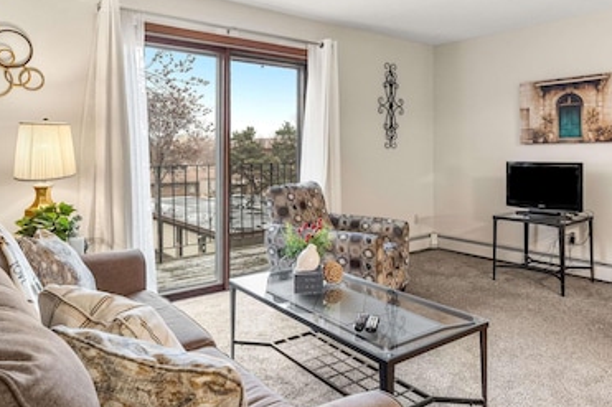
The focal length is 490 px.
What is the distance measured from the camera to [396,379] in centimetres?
255

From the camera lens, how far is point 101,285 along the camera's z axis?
2.58 meters

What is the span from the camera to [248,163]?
4.44 meters

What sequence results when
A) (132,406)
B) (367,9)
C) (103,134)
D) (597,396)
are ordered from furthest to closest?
(367,9) → (103,134) → (597,396) → (132,406)

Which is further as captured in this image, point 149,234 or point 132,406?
point 149,234

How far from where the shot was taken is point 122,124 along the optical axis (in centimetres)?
356

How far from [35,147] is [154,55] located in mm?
1319

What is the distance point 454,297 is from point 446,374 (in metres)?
1.38

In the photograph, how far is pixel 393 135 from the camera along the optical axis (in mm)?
5383

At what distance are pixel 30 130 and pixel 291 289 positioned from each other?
5.95 feet

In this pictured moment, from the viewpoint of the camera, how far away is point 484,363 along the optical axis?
203 cm

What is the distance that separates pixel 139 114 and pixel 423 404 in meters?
2.76

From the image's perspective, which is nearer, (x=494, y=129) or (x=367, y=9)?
(x=367, y=9)

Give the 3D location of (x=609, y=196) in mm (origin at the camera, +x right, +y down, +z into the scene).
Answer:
(2714, -59, 4213)

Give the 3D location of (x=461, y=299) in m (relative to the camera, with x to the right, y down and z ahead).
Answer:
(1.24, 0.76, 3.85)

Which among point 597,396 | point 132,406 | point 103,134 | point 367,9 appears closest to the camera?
point 132,406

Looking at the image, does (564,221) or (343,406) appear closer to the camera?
(343,406)

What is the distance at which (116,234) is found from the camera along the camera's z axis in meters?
3.56

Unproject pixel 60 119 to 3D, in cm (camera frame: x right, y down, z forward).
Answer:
(-166, -58, 344)

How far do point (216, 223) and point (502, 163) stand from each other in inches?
118

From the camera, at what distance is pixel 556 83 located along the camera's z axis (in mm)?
4473

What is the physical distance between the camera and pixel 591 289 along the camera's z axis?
13.3 feet

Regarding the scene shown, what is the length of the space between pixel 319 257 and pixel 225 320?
1.21 meters
